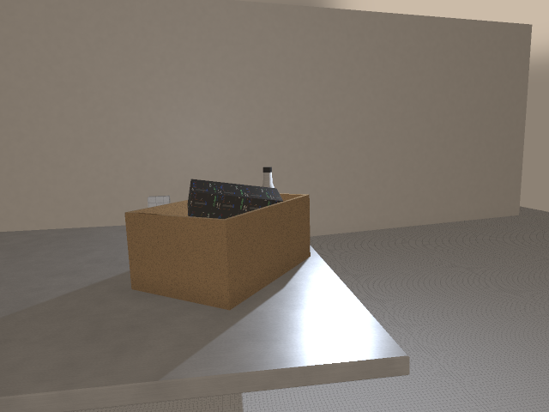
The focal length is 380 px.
### Let me know the depth of the surface at (96, 358).
21.9 inches.

### The surface at (201, 273) and the box at (227, 198): distance?
7.8 inches.

### Give the depth of the box at (227, 198) relative to the camera.
33.8 inches.

### Which one's nearer, the surface at (39, 275) or the surface at (136, 251)?
The surface at (136, 251).

